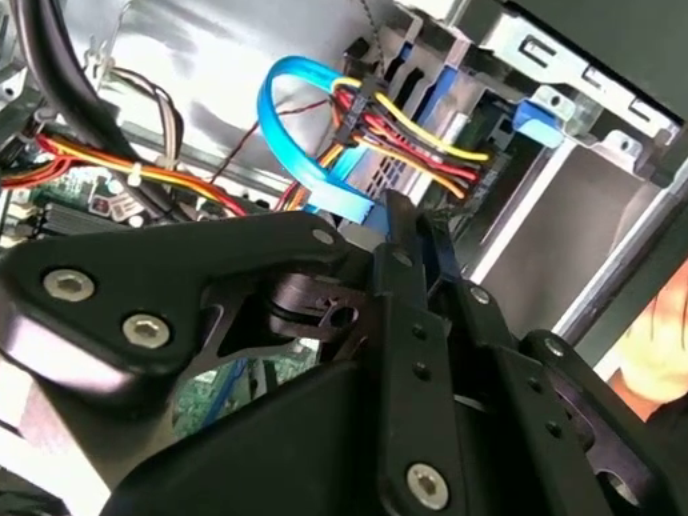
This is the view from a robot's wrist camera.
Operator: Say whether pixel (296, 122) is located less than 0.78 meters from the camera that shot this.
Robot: Yes
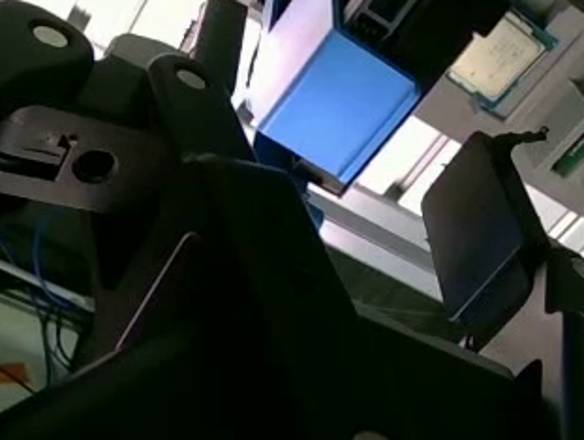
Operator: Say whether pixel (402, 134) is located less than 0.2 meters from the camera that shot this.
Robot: No
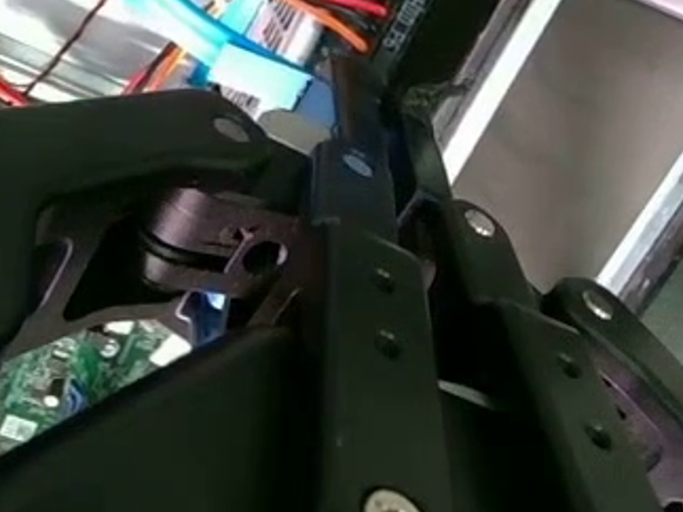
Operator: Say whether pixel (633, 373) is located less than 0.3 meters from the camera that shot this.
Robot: Yes
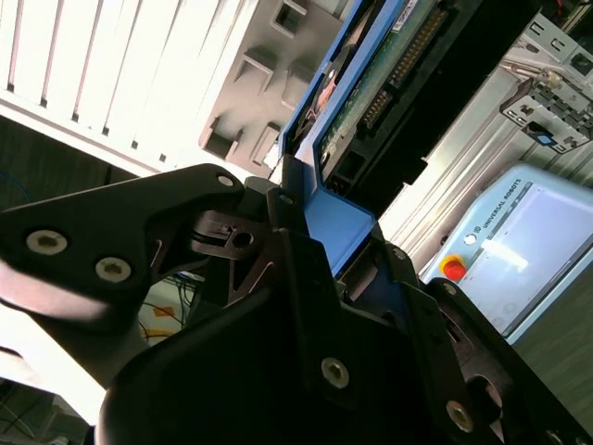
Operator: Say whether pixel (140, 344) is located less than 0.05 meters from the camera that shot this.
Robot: No
